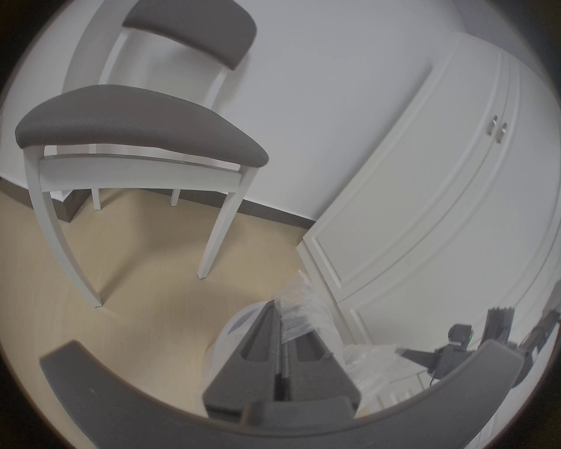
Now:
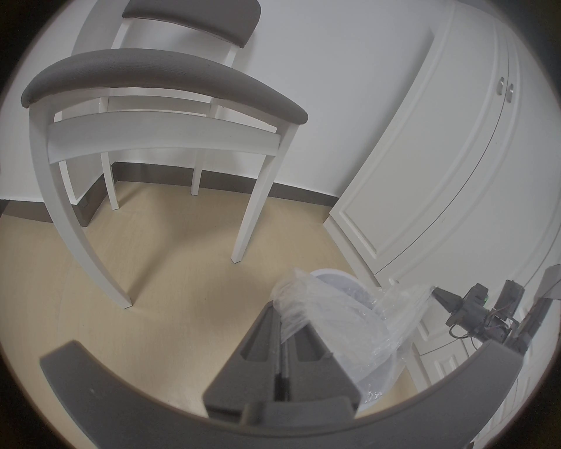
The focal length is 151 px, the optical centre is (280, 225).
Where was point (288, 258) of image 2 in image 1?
[253, 278]
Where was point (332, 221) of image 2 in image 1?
[304, 246]
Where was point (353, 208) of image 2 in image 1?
[324, 236]
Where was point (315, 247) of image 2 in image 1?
[283, 270]
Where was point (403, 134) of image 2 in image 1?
[379, 170]
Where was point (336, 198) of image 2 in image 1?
[312, 222]
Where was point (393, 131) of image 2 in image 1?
[371, 166]
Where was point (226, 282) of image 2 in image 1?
[189, 295]
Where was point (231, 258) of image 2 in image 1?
[197, 274]
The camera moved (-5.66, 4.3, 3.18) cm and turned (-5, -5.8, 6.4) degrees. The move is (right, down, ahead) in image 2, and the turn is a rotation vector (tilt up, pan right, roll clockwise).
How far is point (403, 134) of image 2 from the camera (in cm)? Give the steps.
In image 1: (379, 170)
Lens distortion: too large to triangulate
Depth ≈ 45.2 cm
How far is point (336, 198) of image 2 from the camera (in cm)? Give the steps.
In image 1: (312, 222)
Lens distortion: small
Corrected for the turn = (312, 222) rotated by (5, 5.8, -6.4) degrees = (327, 204)
Parallax in x = 327 - 336 = -9 px, too small to triangulate
Depth ≈ 108.9 cm
